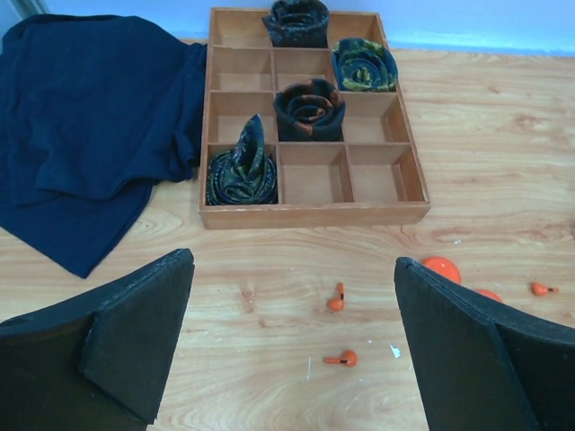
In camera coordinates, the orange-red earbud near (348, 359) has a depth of 35 cm.
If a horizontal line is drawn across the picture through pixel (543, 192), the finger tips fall below it.
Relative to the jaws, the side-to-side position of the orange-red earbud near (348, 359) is 6 cm to the right.
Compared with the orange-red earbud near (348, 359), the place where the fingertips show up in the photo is higher.
